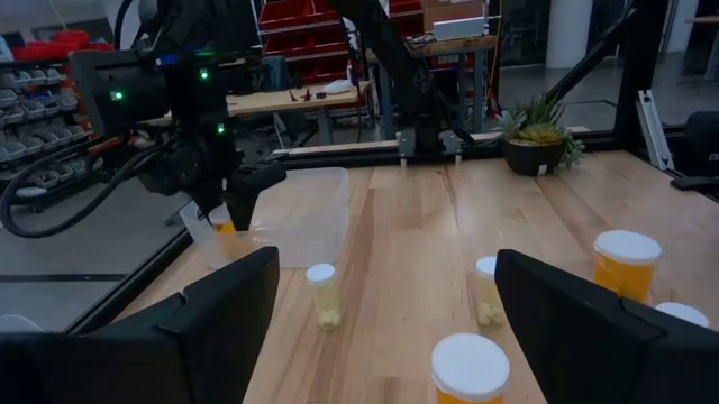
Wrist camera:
The round white cap located at (320, 273) lies to the gripper's left.
The along-axis distance from the fingertips to the round white cap located at (320, 273) works out to 191 mm.
